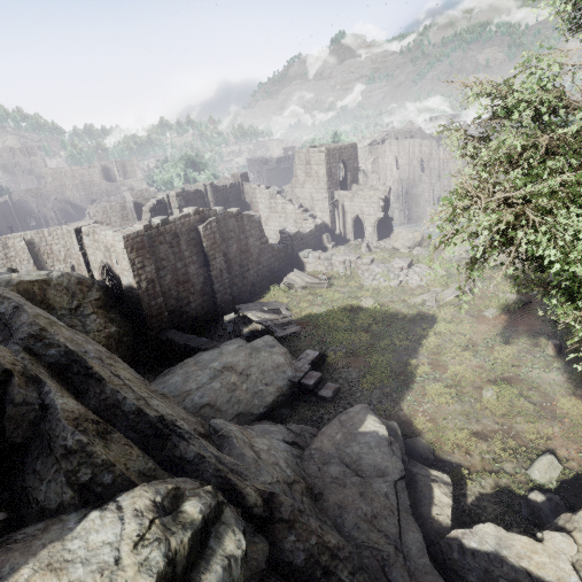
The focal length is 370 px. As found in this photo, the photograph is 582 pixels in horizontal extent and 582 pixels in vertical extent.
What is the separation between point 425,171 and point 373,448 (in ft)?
206

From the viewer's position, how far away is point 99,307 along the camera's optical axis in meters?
18.1

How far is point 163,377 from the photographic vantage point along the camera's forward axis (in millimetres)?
17855

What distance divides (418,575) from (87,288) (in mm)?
17235

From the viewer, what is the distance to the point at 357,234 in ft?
141

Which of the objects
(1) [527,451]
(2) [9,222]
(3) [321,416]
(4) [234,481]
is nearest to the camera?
(4) [234,481]

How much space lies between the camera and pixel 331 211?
129ft

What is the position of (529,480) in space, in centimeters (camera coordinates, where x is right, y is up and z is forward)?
(705, -556, 1063)

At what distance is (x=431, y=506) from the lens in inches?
369

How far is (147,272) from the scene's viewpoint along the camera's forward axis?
2055cm

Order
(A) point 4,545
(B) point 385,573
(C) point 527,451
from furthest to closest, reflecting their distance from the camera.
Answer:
(C) point 527,451 > (B) point 385,573 > (A) point 4,545

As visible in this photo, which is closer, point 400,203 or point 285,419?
point 285,419

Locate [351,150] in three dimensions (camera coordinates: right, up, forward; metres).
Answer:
(6.81, 15.62, 39.82)

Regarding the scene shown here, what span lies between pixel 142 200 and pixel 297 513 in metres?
47.1

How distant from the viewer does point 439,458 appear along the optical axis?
1197 cm

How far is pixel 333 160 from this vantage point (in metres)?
37.9

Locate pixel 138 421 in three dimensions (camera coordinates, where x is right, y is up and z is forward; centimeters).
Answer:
(-332, -284, 841)

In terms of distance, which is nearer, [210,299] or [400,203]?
[210,299]

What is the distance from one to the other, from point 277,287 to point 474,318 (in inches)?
557

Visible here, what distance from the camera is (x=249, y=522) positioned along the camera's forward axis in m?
6.69

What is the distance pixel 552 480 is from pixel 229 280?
68.1 ft

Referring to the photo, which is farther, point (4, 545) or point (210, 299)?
point (210, 299)

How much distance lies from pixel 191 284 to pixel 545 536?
20.5 metres
